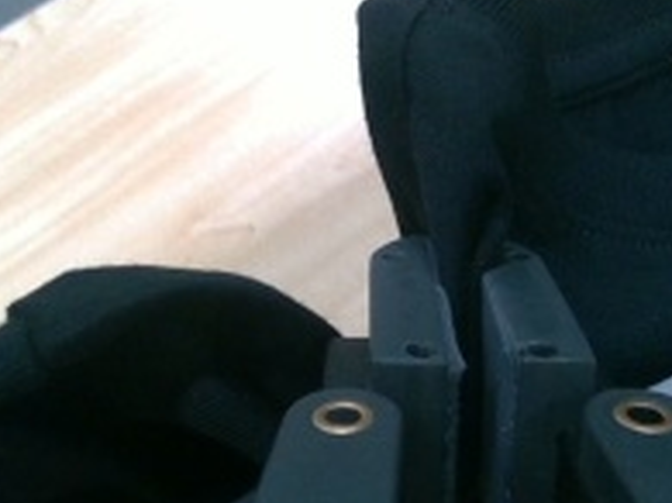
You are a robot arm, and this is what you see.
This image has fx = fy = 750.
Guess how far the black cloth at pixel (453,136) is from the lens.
About 10.8 centimetres from the camera.
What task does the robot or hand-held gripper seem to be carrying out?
Handling dark fabric
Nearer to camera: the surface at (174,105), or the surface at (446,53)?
The surface at (446,53) sits closer.
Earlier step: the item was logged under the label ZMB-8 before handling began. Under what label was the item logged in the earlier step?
ZMB-8
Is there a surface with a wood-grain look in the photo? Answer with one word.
Yes
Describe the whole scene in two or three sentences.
A dark gripper with two jaws reaches in from the bottom of the view, with a fold of dark fabric between its jaws. More dark fabric lies to the left and right, over a pale surface with a wood-grain look. The image is somewhat blurry, and the surface is brightly lit.
